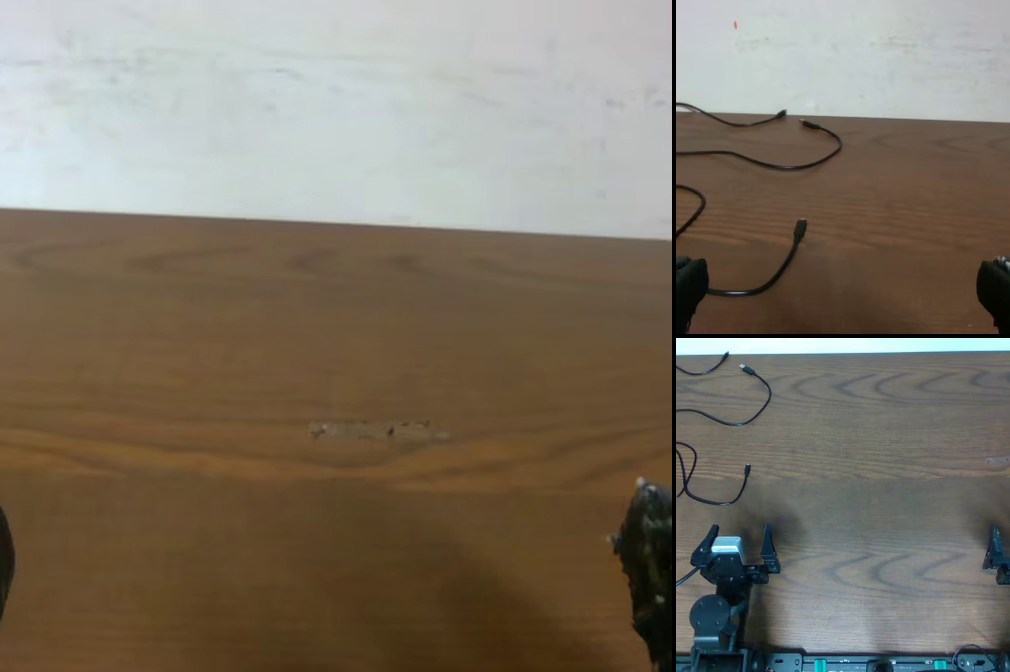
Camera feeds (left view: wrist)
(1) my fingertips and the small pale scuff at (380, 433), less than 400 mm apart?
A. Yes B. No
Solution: A. Yes
